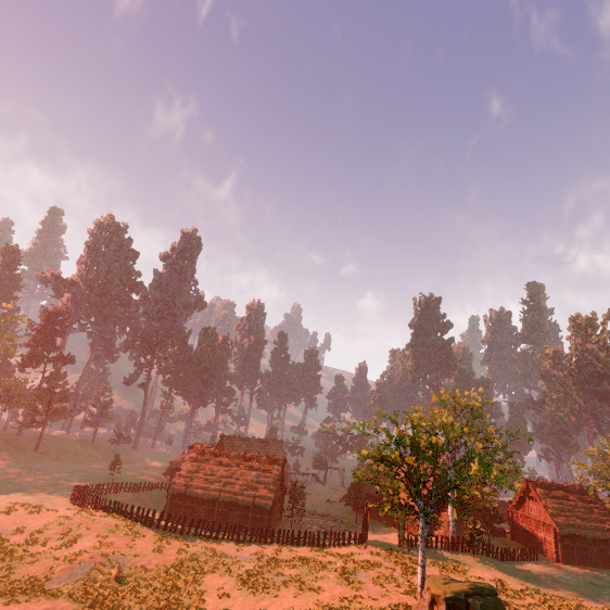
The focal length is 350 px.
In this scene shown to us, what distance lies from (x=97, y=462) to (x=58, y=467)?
8.22 metres

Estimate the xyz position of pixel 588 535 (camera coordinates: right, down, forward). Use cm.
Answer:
(3165, 2598, 3839)

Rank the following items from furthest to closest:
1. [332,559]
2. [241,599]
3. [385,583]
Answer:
[332,559], [385,583], [241,599]

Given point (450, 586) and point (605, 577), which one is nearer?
point (450, 586)

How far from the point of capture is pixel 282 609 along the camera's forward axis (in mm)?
18261

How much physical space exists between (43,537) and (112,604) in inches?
363

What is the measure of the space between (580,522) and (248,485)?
126 feet

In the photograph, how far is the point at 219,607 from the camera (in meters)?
18.4

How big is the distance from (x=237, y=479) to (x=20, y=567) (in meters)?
23.2

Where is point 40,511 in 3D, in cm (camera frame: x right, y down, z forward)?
(-2081, 1638, 2620)

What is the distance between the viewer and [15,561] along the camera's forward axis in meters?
19.8

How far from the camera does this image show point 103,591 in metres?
18.7

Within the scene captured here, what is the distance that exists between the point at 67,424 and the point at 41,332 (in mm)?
26254

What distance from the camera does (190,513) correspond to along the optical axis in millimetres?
38216

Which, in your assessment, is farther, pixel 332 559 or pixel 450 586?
pixel 332 559

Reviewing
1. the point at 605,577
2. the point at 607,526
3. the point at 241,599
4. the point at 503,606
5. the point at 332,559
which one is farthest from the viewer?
the point at 607,526

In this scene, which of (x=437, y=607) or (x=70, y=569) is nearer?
(x=437, y=607)

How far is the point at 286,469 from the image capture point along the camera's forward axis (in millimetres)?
61672

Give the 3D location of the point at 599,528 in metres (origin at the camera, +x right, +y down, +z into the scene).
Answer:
(33.45, 25.57, 39.13)

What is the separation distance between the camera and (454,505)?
52.2ft

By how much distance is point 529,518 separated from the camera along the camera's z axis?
141 feet

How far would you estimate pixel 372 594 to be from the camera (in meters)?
20.9

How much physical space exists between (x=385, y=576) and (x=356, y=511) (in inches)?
951
